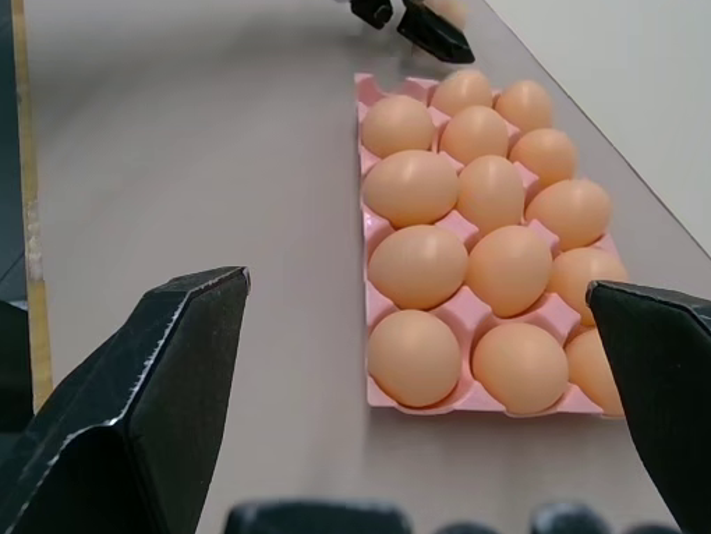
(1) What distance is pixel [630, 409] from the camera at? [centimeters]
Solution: Approx. 8.8 cm
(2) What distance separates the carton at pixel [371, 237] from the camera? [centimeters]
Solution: Approx. 27.4 cm
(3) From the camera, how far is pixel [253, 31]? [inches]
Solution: Approx. 16.9 in
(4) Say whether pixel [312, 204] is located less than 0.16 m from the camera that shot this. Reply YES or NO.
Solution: NO
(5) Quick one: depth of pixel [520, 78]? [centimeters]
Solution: Approx. 45.1 cm
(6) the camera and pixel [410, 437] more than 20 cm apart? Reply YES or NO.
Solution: YES
